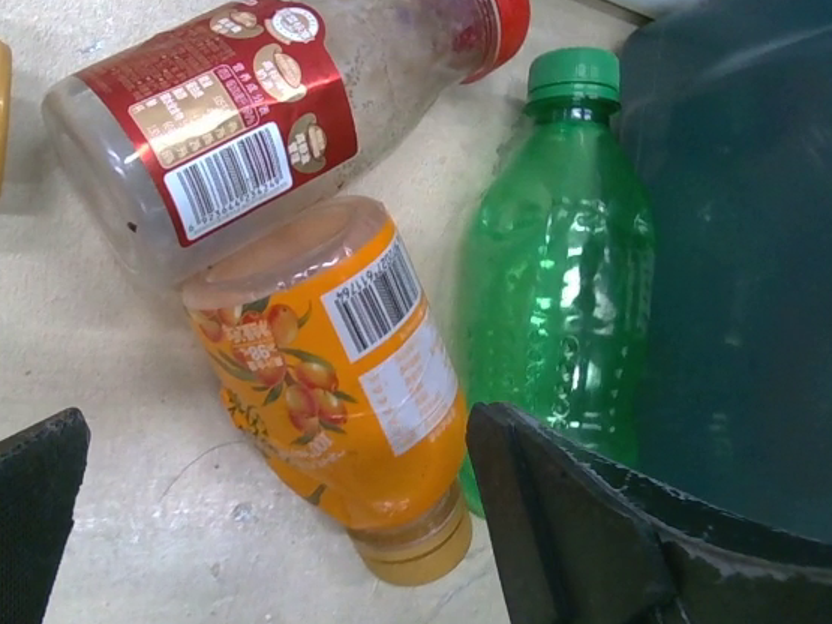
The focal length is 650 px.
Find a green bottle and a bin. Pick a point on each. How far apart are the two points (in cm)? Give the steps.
Green bottle: at (562, 291), depth ≈ 20.6 cm
Bin: at (786, 245), depth ≈ 18.8 cm
Difference across the image ≈ 6.0 cm
Depth difference = 20.6 - 18.8 = 1.8 cm
Distance = √(difference across the image² + depth difference²) = √(6.0² + 1.8²) = 6.3 cm
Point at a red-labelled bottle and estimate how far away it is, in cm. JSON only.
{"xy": [263, 125], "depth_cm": 15.4}
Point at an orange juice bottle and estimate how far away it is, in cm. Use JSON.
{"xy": [338, 380], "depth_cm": 15.8}
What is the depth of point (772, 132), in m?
0.196
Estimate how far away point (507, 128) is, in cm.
25.1
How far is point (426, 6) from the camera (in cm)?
18.7
